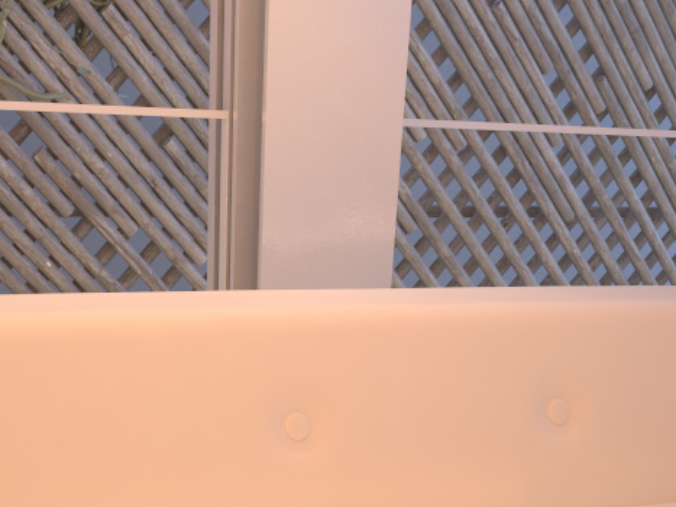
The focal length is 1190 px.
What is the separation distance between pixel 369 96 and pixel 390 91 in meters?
0.02

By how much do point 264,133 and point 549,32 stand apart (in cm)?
230

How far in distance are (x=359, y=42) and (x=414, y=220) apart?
2.02m

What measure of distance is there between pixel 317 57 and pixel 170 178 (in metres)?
1.68

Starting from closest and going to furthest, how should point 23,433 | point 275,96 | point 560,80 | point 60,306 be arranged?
point 23,433 < point 60,306 < point 275,96 < point 560,80

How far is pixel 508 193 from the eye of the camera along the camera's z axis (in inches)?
134

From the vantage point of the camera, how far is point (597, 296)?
3.38 ft

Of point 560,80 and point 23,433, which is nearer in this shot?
point 23,433

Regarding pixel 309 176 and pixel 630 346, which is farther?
pixel 309 176

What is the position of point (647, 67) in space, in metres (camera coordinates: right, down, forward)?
(0.83, -0.46, 3.63)

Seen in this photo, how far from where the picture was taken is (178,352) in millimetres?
826

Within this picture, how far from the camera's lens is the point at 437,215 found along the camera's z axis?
3436 millimetres

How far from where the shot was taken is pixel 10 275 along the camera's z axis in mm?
2713

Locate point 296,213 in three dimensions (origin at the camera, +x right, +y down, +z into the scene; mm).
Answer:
(-43, -34, 1266)

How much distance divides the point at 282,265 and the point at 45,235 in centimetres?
160

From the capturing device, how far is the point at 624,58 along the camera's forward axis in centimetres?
357

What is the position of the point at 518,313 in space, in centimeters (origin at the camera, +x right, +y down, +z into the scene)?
(14, 5, 95)

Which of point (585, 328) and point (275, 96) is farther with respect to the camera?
point (275, 96)

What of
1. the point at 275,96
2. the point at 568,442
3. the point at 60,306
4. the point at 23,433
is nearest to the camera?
the point at 23,433

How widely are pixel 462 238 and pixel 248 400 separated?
2.56 m

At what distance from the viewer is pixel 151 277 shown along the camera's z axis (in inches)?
114

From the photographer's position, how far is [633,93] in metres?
3.61

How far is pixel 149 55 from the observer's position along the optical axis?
2.85 meters
